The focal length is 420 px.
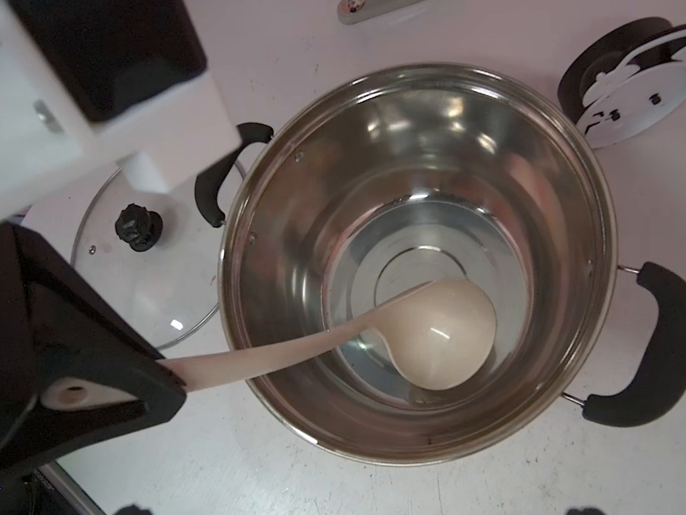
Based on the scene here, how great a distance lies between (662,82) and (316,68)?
34.9 cm

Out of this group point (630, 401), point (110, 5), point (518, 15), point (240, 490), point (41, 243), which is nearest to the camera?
point (110, 5)

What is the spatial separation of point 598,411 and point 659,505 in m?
0.134

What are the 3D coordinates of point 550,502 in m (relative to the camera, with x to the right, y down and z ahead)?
(0.154, 0.170, 0.294)

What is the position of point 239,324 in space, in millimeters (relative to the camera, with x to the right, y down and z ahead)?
(-72, 45, 303)

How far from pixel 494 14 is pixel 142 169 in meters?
0.466

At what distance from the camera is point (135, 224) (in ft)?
1.529

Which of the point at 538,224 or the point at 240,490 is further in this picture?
the point at 240,490

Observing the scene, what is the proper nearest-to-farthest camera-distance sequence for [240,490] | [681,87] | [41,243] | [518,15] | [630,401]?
[41,243] → [630,401] → [681,87] → [240,490] → [518,15]

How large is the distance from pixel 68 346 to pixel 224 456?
1.019 ft

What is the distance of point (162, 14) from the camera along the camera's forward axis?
101mm

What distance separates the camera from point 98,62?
0.319 ft

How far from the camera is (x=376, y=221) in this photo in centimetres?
42.2

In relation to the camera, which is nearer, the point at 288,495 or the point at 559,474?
the point at 559,474

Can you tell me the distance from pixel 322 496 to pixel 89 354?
280mm

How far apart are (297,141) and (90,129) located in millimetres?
270

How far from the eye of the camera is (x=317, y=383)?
1.066 feet

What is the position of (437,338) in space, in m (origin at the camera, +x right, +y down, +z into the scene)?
(0.075, 0.061, 0.328)

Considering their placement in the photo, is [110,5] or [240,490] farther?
[240,490]

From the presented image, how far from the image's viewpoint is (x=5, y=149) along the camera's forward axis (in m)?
0.096

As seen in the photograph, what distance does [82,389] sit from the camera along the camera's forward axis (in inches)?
5.98

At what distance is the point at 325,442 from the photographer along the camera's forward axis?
255mm

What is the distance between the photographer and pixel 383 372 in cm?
37.2
